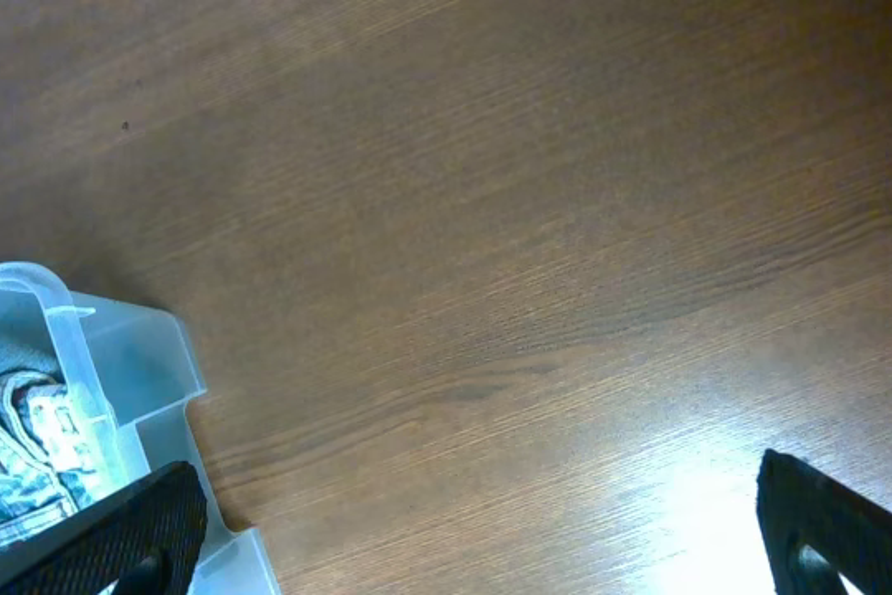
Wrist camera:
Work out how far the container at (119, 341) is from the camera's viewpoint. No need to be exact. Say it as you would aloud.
Thirty centimetres.
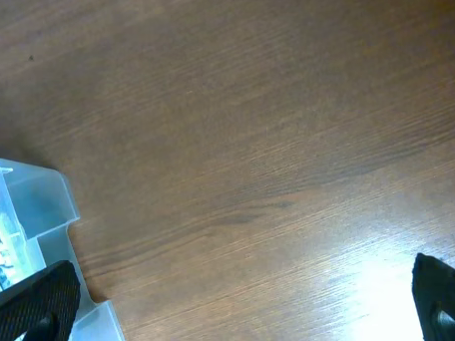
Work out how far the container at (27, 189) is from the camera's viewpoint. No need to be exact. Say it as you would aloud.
Thirty centimetres.
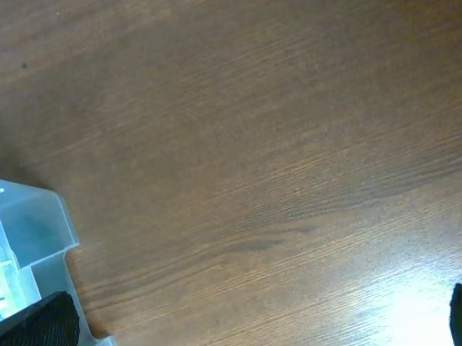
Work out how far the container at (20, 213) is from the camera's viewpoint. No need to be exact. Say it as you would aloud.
Thirty centimetres.
